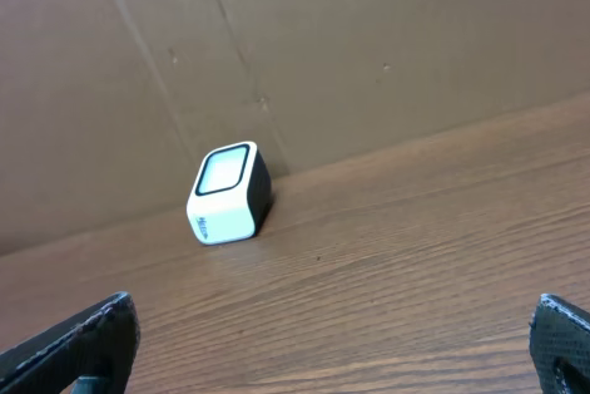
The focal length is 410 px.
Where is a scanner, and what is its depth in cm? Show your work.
Pixel: (227, 195)
Edges: (187, 204), (271, 183)
Apparent size = sqrt((271 - 187)^2 + (204 - 183)^2) = 87 px
True size: about 11.8 cm
Distance = focal length * true size / apparent size = 410 * 11.8 / 87 = 55.6 cm
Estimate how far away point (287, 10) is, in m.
0.57
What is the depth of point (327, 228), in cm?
48.8
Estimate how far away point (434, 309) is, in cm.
32.7
